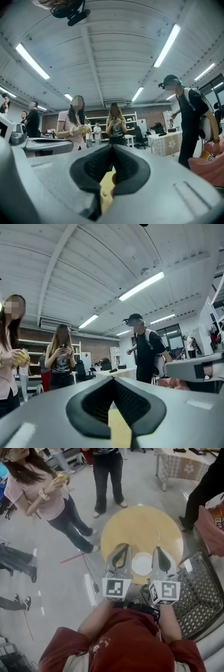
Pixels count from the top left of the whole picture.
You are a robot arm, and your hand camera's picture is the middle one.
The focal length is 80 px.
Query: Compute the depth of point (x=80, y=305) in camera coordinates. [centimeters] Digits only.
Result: 250.5
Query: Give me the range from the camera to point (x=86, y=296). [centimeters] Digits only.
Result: 217.3
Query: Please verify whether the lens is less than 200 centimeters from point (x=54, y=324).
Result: No.
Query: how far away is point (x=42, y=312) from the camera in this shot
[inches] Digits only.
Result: 93.0
